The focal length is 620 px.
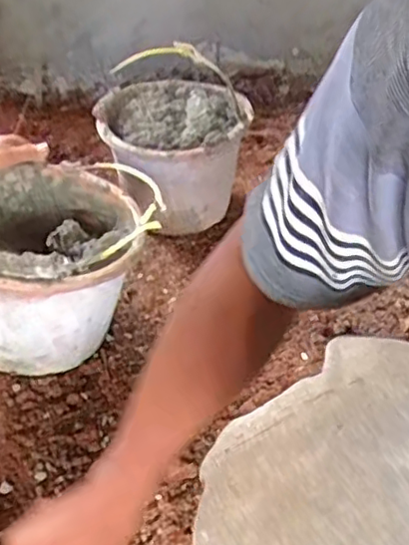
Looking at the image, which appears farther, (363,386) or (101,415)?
(101,415)

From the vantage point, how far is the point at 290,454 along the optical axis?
242mm

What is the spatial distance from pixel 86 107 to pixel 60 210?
2.805 ft

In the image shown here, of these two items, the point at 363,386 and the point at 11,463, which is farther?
the point at 11,463

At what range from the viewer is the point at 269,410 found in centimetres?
28.7

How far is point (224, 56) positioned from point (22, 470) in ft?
4.195

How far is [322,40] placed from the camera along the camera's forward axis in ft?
5.379

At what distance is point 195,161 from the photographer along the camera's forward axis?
94.4cm

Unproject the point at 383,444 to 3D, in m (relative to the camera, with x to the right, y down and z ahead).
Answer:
(0.069, 0.066, 0.238)

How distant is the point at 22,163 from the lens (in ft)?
2.716

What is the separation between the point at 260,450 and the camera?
0.254 metres

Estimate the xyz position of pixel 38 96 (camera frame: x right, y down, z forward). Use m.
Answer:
(-0.427, -0.452, 1.610)

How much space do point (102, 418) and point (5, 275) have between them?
208 mm

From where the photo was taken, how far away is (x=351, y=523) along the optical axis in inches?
8.59

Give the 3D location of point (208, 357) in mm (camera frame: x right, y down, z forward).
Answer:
(3, 65, 474)

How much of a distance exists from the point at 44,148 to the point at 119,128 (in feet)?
0.613

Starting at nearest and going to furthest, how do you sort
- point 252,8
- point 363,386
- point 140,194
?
point 363,386
point 140,194
point 252,8

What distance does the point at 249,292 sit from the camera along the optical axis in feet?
1.543

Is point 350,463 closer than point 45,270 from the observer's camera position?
Yes

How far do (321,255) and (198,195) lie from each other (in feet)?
2.182

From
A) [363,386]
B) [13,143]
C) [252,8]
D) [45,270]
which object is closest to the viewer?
[363,386]

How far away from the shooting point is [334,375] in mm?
290

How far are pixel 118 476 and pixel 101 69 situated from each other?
4.424 feet
